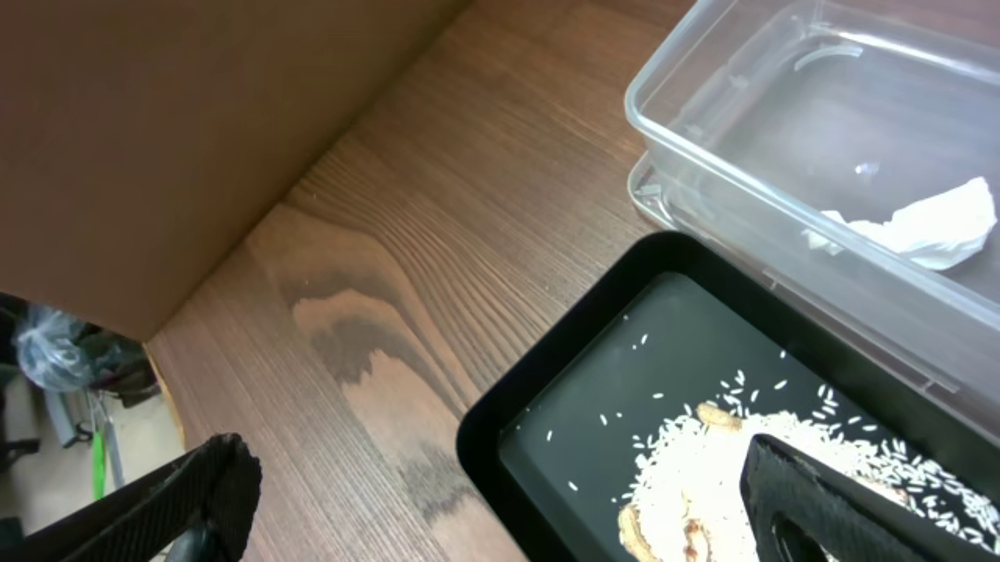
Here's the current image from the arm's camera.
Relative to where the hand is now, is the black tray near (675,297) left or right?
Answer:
right
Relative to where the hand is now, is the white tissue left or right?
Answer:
right
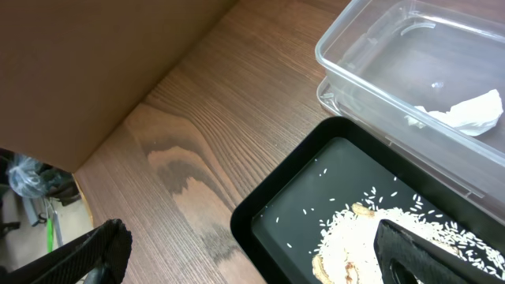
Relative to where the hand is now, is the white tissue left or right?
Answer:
right
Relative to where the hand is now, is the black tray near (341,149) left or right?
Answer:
right
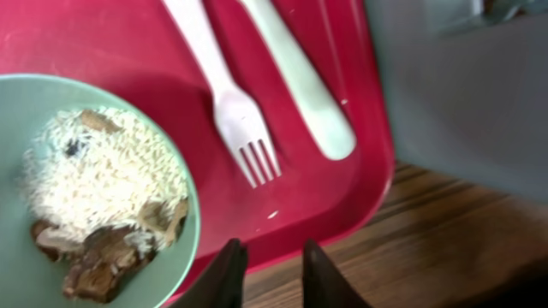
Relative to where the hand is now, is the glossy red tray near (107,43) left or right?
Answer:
left
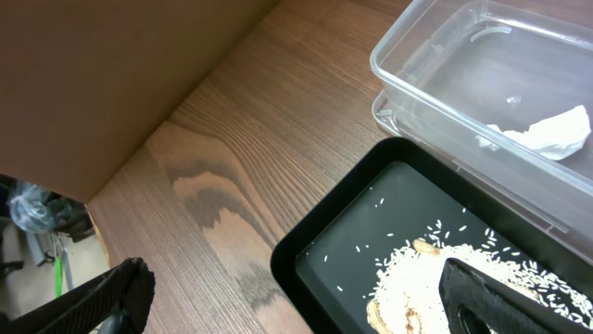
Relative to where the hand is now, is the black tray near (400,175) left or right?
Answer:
right
